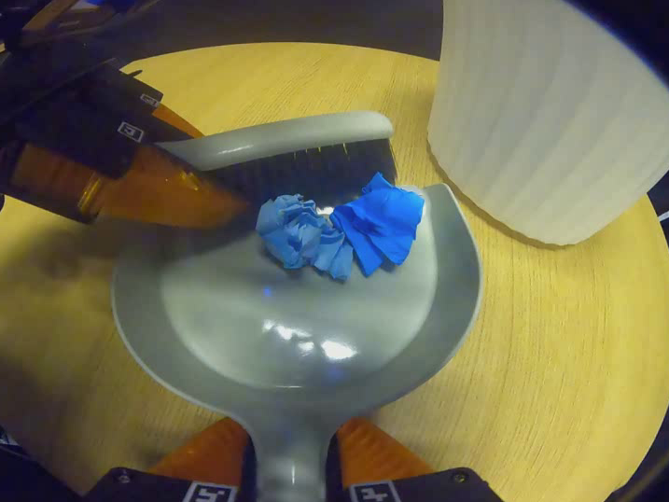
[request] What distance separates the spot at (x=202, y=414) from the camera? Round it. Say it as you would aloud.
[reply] fourteen centimetres
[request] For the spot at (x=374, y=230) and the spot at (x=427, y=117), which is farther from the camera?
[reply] the spot at (x=427, y=117)
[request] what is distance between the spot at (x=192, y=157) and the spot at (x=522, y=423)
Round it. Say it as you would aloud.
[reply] twenty-eight centimetres
